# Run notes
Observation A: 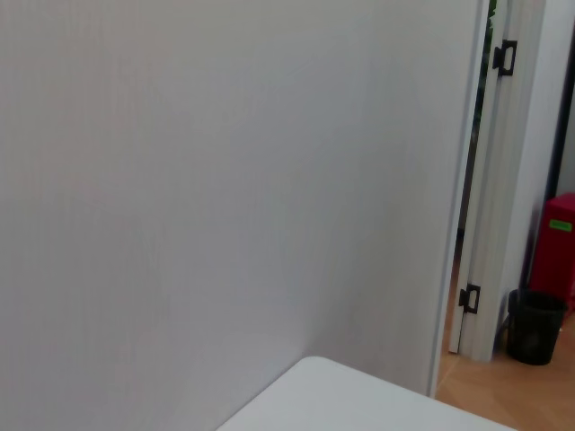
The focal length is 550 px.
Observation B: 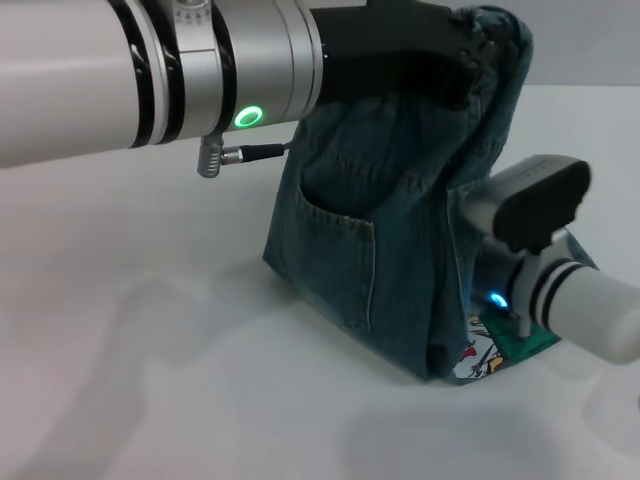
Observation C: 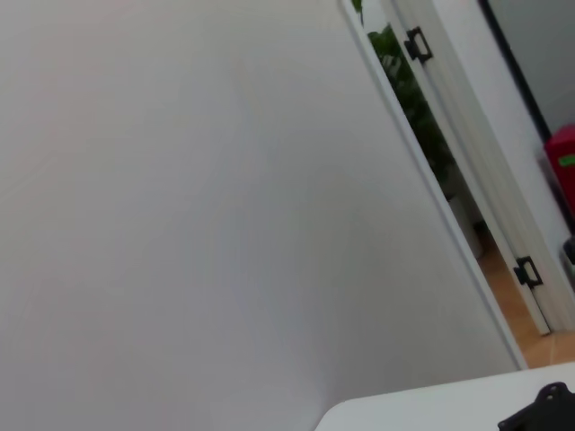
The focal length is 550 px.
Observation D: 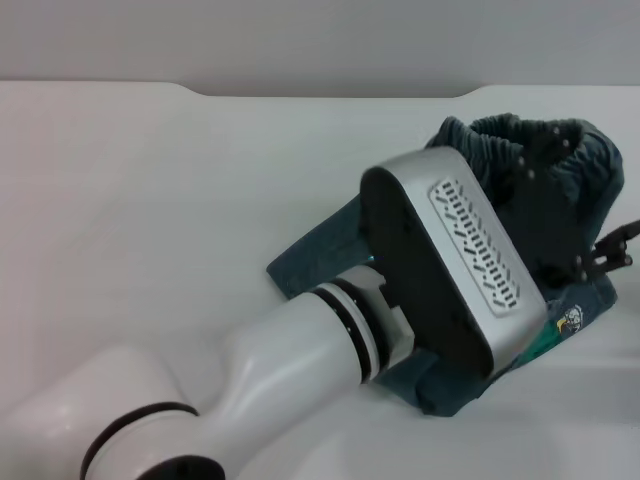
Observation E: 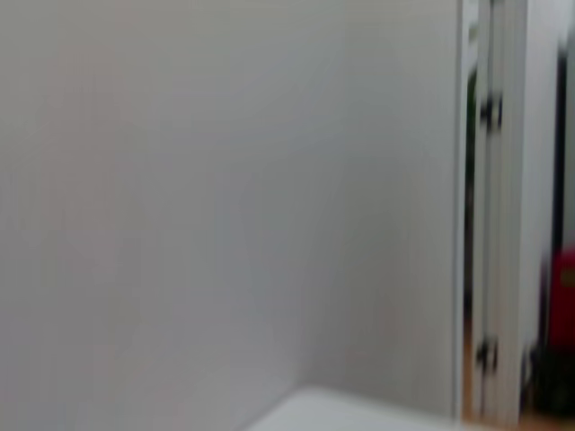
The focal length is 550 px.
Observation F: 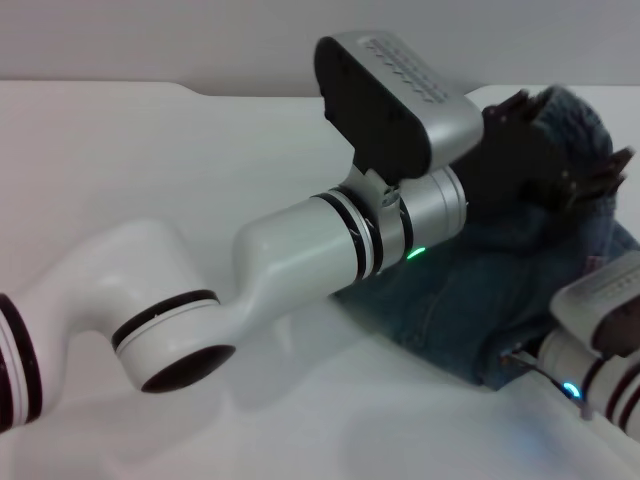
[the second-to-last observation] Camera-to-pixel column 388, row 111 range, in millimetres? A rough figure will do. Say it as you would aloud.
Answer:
nine hundred five millimetres
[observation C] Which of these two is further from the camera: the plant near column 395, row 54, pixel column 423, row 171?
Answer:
the plant near column 395, row 54
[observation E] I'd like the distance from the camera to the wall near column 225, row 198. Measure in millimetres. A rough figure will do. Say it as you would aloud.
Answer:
five hundred fifty millimetres
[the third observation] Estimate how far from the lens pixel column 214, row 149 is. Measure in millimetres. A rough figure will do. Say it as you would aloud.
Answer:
seven hundred twenty-two millimetres
